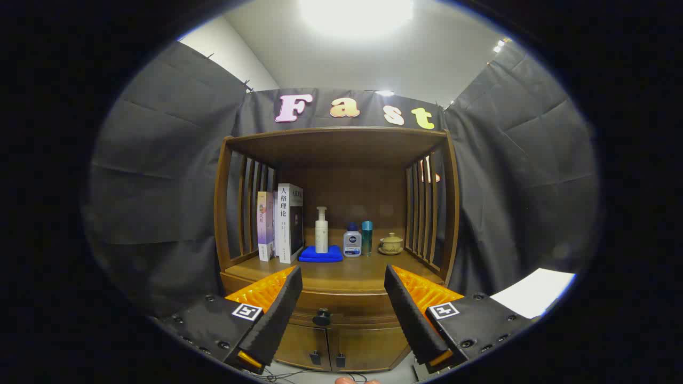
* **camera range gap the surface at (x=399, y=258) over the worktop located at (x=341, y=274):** 4 in
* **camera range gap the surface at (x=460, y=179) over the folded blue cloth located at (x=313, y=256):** 21 in
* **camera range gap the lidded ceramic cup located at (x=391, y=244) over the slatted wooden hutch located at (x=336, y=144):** 5 in
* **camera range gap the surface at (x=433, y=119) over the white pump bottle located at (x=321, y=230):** 31 in
